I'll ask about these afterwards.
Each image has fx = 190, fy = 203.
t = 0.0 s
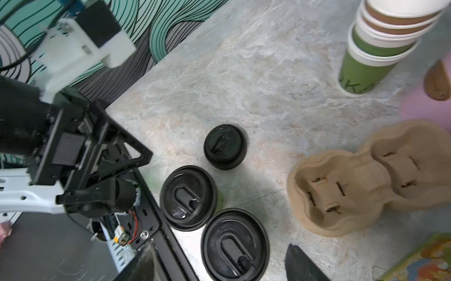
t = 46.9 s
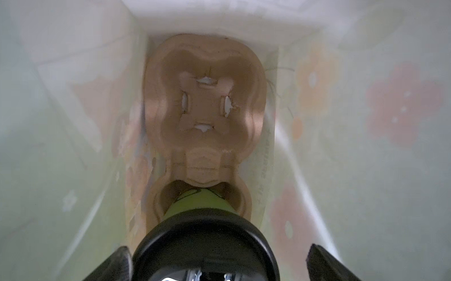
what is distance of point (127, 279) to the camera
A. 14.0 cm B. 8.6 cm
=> B.
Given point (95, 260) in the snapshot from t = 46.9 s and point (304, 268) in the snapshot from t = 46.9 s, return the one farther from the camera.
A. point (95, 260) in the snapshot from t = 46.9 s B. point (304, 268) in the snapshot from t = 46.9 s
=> B.
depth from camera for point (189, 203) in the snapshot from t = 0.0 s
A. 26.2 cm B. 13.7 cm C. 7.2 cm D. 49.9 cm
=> A.
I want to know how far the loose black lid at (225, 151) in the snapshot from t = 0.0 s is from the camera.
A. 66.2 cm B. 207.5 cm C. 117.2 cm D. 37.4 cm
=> D.
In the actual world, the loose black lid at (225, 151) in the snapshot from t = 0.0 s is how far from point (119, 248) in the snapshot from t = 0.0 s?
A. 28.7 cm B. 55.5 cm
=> A.
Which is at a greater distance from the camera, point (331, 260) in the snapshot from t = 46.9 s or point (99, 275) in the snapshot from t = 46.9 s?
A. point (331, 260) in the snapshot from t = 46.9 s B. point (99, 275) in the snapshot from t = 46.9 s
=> A.
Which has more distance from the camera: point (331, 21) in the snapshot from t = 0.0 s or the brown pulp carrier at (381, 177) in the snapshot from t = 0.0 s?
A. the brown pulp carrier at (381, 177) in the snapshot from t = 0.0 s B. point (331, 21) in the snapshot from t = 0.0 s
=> B.
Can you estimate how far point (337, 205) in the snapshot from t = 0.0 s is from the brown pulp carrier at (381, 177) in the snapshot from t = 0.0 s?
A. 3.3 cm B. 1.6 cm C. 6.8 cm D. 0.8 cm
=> C.
